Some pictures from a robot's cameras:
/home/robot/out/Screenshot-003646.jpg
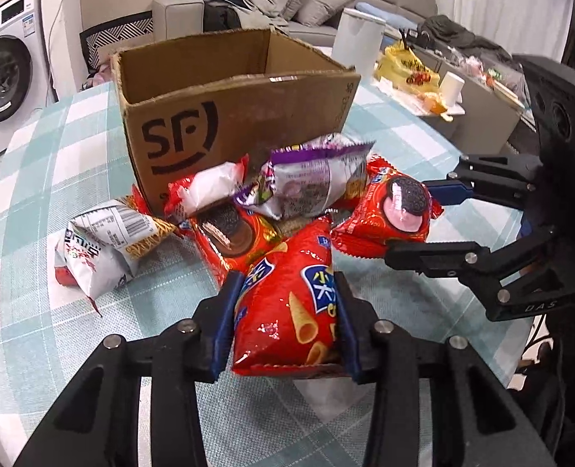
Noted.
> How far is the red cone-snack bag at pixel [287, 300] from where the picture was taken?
9.3 centimetres
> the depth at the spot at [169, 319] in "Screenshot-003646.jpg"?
21.4 centimetres
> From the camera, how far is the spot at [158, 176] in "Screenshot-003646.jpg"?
23.1 centimetres
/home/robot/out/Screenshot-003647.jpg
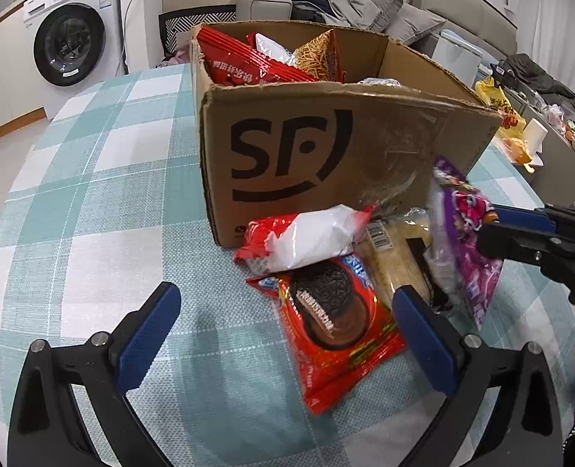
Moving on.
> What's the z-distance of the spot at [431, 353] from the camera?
7.2 centimetres
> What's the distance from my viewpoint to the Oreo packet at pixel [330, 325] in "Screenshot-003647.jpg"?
15.3 centimetres
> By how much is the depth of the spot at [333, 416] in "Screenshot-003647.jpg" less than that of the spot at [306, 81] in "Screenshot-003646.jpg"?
8.9 centimetres
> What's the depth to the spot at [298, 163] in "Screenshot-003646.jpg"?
20.4 centimetres
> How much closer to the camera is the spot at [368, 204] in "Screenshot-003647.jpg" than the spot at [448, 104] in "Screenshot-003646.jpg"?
84.4 centimetres
